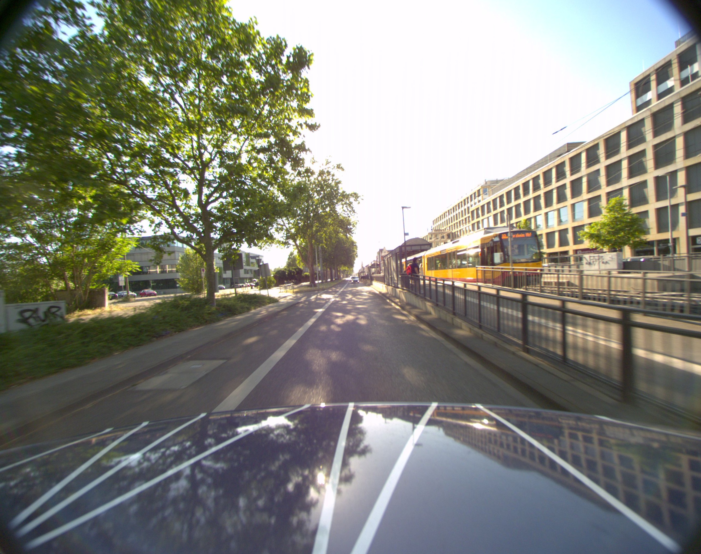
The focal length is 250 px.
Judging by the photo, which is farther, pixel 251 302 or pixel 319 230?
pixel 319 230

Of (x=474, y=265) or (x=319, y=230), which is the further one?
(x=319, y=230)

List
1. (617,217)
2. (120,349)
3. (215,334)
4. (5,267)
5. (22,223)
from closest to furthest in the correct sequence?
1. (120,349)
2. (215,334)
3. (22,223)
4. (5,267)
5. (617,217)

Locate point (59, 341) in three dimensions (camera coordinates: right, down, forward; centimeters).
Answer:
(-711, 149, 599)

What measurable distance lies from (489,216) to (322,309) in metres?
65.5

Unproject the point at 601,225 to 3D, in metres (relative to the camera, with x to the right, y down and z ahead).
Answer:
(27.97, -6.04, 27.56)

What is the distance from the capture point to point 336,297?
1911 centimetres

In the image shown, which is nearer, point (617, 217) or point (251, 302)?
point (251, 302)

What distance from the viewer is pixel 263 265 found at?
18443 millimetres

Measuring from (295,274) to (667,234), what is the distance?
61607mm

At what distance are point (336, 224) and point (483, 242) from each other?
25364mm

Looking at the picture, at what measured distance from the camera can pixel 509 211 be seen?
184ft

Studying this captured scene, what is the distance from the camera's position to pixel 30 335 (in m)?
5.84

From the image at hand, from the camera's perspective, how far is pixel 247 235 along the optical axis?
11494 millimetres

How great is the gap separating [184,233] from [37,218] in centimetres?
982

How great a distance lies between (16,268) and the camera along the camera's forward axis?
1411cm

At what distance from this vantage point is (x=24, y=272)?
555 inches

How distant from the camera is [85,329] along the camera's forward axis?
6514 mm

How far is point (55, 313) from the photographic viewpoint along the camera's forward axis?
21.3 ft

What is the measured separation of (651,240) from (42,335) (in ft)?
163

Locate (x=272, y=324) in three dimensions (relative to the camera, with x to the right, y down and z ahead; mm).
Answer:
(-2967, 1652, 9185)

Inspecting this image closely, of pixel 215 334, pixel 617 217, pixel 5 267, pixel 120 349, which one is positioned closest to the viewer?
pixel 120 349

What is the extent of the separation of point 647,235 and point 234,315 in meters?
45.9
